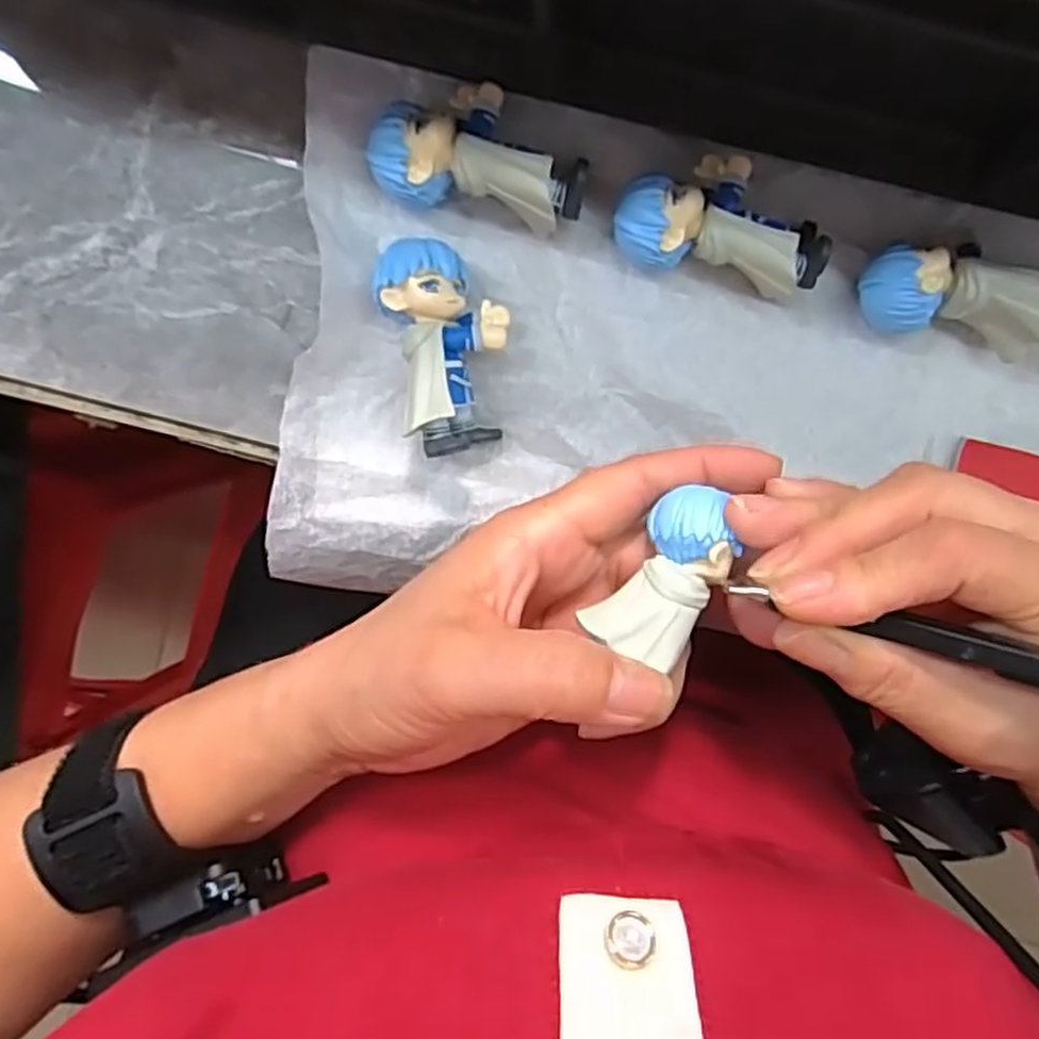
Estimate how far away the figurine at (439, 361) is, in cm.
23.1
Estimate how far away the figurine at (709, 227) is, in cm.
23.4
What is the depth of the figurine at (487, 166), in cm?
22.4
